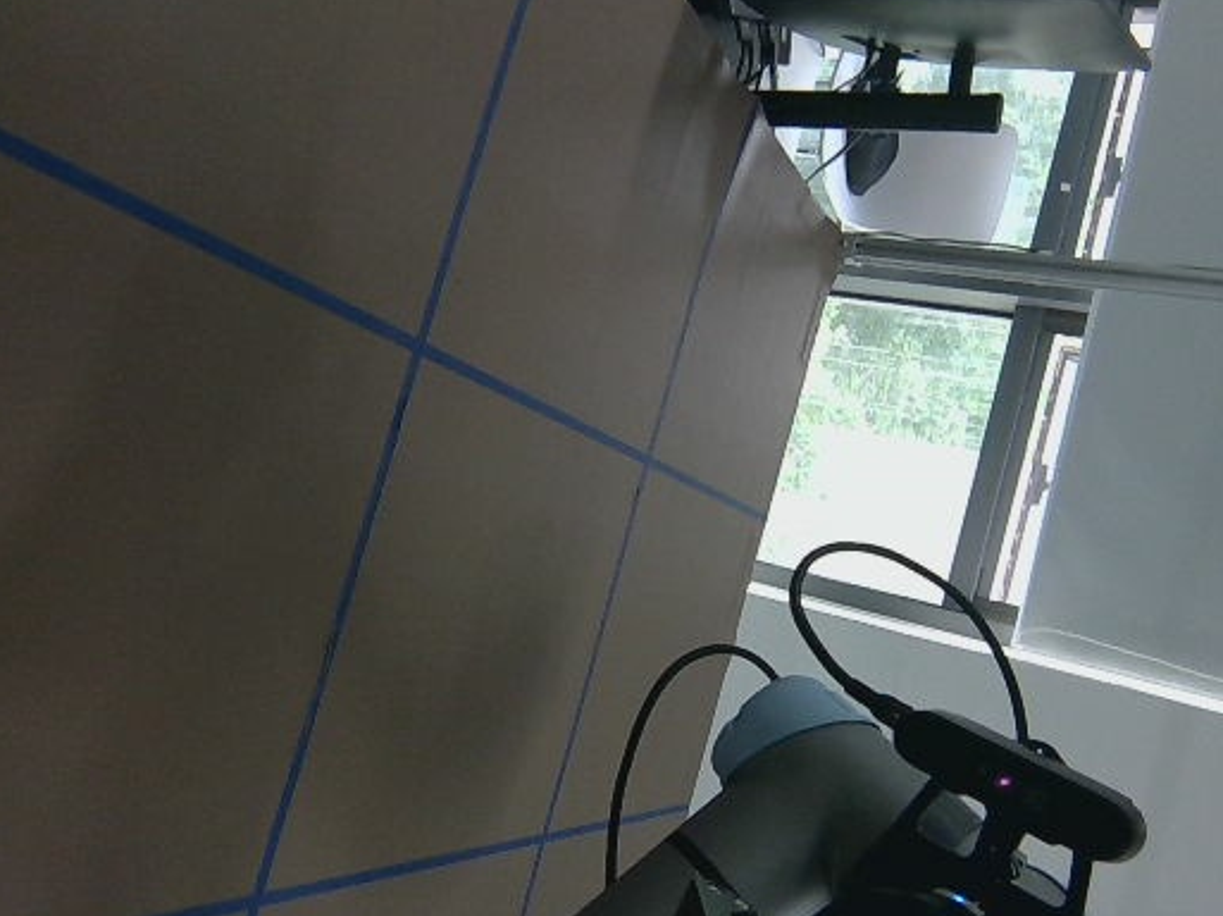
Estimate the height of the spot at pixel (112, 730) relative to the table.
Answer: 0.0 cm
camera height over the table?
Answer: 49.7 cm
